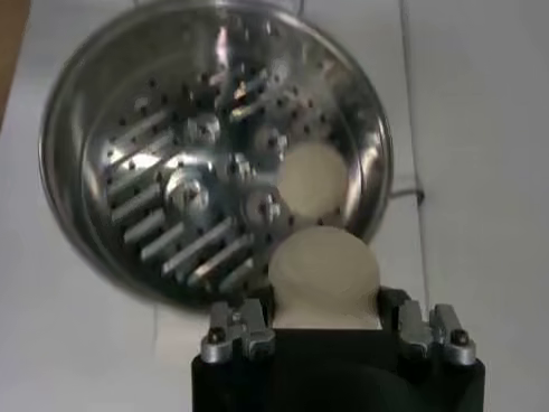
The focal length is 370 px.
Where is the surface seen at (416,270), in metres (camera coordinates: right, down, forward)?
(0.210, 0.095, 0.522)

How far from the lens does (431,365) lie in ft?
0.455

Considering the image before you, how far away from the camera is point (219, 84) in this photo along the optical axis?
37.2 cm

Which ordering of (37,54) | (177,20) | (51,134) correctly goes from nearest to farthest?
(51,134) → (177,20) → (37,54)

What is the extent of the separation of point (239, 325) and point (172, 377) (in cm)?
35.7

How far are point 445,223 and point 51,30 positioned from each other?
665 millimetres

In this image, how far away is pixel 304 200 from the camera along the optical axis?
33.3cm

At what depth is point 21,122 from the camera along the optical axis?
532mm

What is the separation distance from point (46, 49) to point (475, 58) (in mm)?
723

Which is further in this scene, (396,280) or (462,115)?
(462,115)

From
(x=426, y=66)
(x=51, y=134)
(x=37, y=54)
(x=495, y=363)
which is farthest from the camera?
(x=426, y=66)

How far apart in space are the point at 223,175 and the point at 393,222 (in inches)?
11.76

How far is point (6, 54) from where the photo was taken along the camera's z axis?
1342 mm

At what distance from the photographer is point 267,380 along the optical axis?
13.4 centimetres

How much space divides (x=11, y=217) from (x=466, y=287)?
0.635 meters

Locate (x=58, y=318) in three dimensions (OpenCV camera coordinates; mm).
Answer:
(-262, 137, 470)

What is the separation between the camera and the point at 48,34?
0.573 m

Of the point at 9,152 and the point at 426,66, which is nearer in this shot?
the point at 9,152

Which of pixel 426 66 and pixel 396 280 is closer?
pixel 396 280

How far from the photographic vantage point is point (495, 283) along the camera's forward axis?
21.21 inches

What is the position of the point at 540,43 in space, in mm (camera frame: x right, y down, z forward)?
(545, -334, 697)

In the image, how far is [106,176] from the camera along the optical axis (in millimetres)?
335

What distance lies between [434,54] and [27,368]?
2.535 ft
